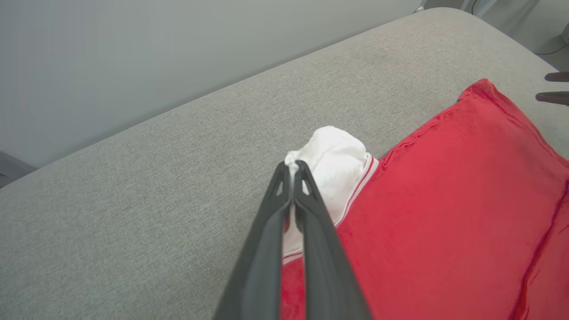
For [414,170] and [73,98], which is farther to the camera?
[73,98]

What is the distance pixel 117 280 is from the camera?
0.175 m

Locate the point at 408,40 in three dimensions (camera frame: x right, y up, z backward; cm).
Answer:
(21.8, 19.7, -37.1)

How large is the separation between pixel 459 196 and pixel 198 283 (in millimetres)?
269

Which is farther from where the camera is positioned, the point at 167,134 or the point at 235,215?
the point at 167,134

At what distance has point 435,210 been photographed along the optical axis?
0.214m

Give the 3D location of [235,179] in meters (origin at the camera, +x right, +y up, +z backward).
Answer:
(-0.049, -0.028, -0.222)

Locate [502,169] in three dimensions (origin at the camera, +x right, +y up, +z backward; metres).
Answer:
(0.253, -0.020, -0.239)

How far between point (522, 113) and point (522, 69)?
13.3cm

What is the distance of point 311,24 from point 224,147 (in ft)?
1.218

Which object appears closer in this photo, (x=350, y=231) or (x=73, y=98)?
(x=350, y=231)

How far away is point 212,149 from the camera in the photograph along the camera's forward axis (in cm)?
24.1

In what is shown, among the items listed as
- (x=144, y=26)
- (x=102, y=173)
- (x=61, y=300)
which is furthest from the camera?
(x=144, y=26)

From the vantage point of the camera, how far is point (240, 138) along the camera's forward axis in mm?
249

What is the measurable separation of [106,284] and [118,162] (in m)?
0.121

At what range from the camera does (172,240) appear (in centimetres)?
19.2

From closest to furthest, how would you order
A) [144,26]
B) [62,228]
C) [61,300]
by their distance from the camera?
[61,300]
[62,228]
[144,26]

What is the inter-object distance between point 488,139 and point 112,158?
0.446 meters

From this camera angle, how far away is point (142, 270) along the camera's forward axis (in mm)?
180

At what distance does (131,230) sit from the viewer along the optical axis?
0.639ft

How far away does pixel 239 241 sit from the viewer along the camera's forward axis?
0.637 ft

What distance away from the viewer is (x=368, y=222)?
206 mm

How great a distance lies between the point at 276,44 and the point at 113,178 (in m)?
0.377
